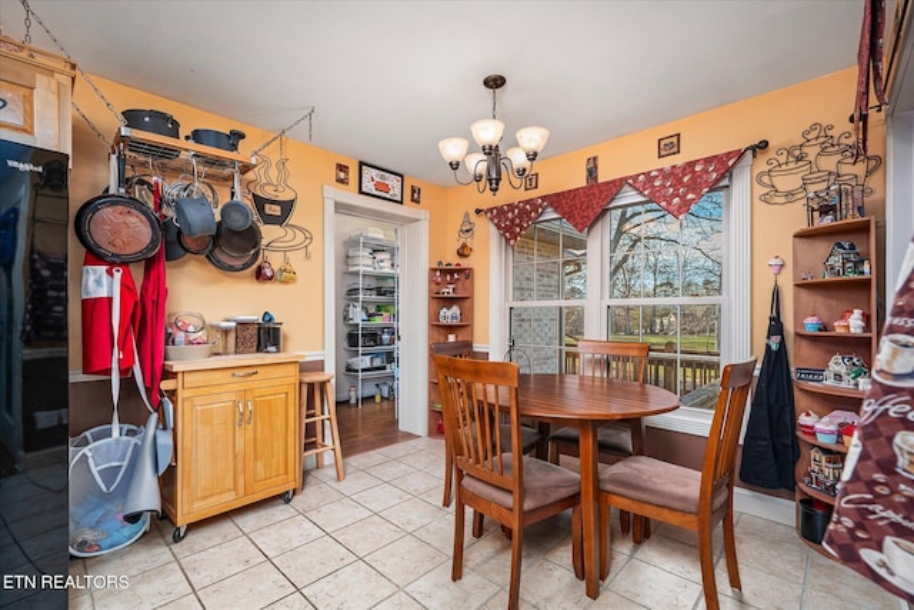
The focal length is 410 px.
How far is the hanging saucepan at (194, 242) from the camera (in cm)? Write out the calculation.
Edge pixels: (177, 239), (213, 245)
True size ≈ 22.3 cm
Size in pixels = √((213 - 177)² + (245 - 239)²) = 36 px
Distance from the camera = focal length × true size / size in pixels = 410 × 22.3 / 36 = 254.0 cm
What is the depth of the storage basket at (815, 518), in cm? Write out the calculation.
Edge pixels: (815, 499), (815, 544)
True size ≈ 22.9 cm
Size in pixels = 544 - 499 = 45 px
Distance from the camera = focal length × true size / size in pixels = 410 × 22.9 / 45 = 208.6 cm
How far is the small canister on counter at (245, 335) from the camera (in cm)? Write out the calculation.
Edge pixels: (247, 322), (247, 354)
True size ≈ 20.9 cm
Size in pixels = 354 - 322 = 32 px
Distance from the camera = focal length × true size / size in pixels = 410 × 20.9 / 32 = 267.8 cm
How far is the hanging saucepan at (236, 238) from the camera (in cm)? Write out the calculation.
Edge pixels: (216, 238), (262, 238)
True size ≈ 30.6 cm
Size in pixels = 262 - 216 = 46 px
Distance from the camera = focal length × true size / size in pixels = 410 × 30.6 / 46 = 272.7 cm
